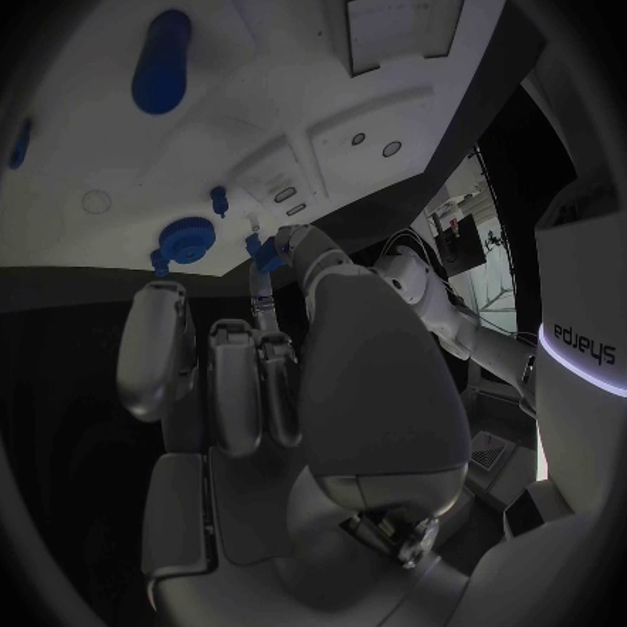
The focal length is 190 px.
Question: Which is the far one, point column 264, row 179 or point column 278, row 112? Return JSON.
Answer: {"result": "point column 264, row 179"}

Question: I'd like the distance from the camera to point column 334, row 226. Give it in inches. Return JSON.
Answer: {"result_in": 13.7}

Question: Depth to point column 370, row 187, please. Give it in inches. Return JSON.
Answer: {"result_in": 9.6}

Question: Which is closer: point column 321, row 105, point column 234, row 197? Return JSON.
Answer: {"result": "point column 321, row 105"}

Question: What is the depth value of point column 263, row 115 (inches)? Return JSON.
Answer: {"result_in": 3.8}

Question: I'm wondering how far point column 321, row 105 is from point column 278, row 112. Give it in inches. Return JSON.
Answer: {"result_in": 1.2}

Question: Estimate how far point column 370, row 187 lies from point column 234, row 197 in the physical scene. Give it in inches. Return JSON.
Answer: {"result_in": 7.3}

